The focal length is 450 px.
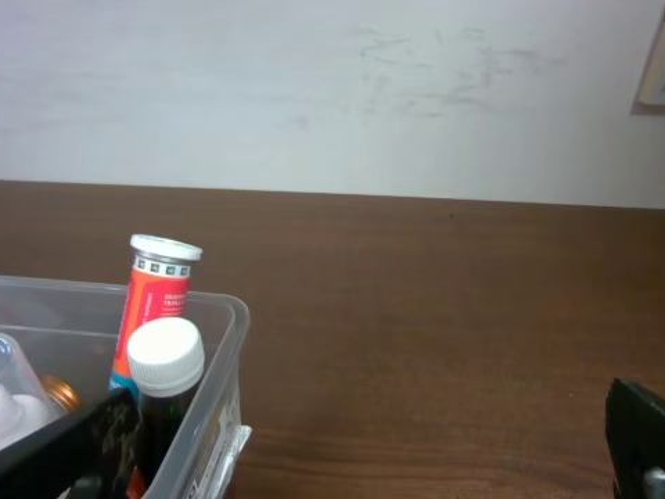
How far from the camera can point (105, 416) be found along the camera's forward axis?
80 mm

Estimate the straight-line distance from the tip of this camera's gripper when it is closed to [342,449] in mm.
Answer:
207

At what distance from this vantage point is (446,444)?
0.930 feet

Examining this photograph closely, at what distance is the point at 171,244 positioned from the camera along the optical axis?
225mm

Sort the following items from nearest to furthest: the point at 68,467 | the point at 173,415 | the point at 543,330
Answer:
1. the point at 68,467
2. the point at 173,415
3. the point at 543,330

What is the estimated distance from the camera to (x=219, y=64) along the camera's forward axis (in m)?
0.557

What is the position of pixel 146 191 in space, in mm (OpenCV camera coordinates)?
(-253, -79, 625)

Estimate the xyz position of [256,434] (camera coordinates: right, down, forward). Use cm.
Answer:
(-4.8, 11.9, 29.1)

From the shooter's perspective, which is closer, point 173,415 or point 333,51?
point 173,415

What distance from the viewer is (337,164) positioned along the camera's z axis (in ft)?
2.000

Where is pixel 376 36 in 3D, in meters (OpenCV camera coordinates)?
(0.052, -0.252, 0.528)

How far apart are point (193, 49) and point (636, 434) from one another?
0.592 meters

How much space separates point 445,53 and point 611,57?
0.652 ft

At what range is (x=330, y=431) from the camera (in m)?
0.292

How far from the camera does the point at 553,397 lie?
316 millimetres

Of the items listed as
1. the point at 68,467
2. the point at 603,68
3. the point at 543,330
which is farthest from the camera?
the point at 603,68

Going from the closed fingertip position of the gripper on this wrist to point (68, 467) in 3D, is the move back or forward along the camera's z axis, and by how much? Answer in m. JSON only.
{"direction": "back", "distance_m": 0.026}

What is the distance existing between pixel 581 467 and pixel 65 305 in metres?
0.320

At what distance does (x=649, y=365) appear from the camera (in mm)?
344

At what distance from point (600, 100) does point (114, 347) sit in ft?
1.933

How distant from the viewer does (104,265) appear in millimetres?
467

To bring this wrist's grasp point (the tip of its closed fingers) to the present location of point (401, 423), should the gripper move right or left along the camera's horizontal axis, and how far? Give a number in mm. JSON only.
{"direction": "right", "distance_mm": 41}

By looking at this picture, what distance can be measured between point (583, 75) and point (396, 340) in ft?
1.358

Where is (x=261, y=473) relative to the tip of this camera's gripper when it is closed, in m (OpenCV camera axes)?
(-0.046, 0.098, 0.173)

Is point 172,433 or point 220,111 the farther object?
point 220,111

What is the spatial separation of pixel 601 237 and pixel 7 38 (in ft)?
2.503

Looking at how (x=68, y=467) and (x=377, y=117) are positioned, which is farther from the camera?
(x=377, y=117)
